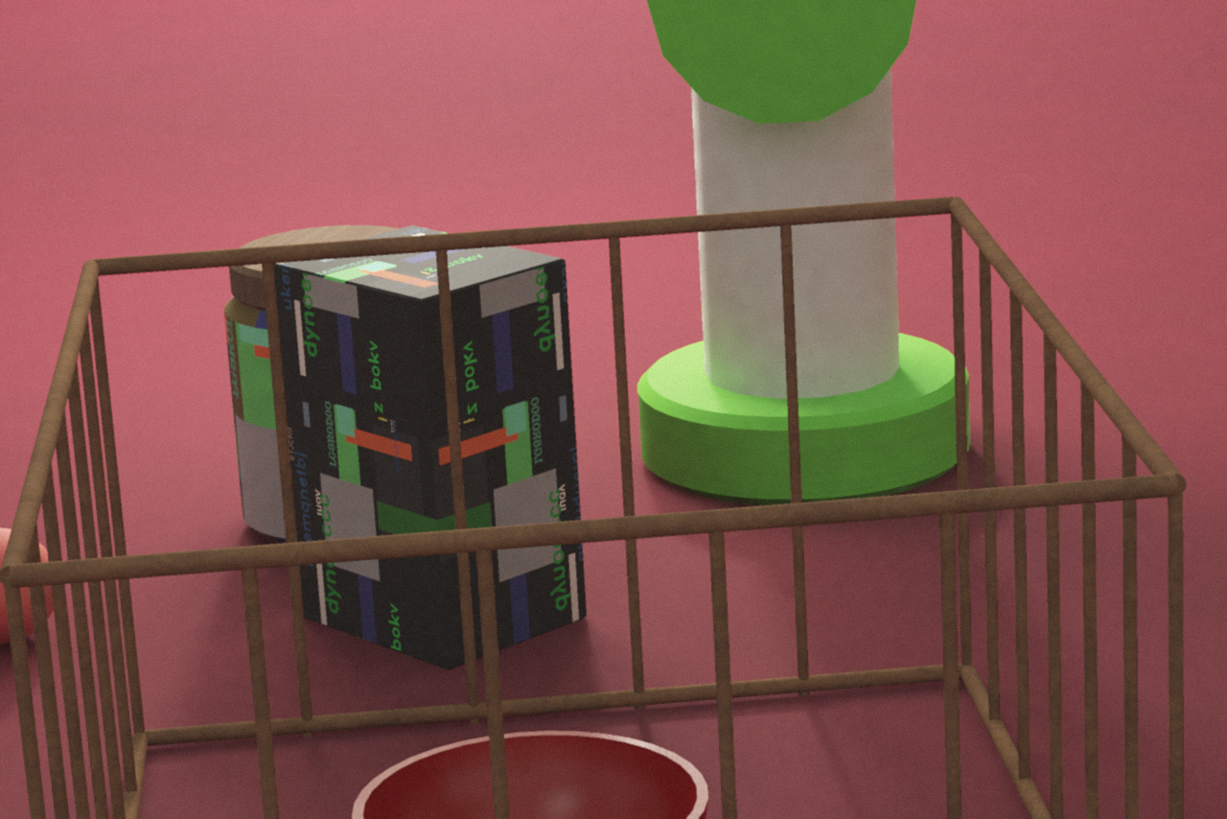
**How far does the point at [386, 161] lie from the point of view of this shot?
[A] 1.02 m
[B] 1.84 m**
B

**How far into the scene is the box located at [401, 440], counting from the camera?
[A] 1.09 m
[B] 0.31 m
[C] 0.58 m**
A

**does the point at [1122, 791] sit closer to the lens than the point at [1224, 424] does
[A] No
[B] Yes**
B

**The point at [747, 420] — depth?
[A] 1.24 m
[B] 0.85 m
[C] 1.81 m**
A

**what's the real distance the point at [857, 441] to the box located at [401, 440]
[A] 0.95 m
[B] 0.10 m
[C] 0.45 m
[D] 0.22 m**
D

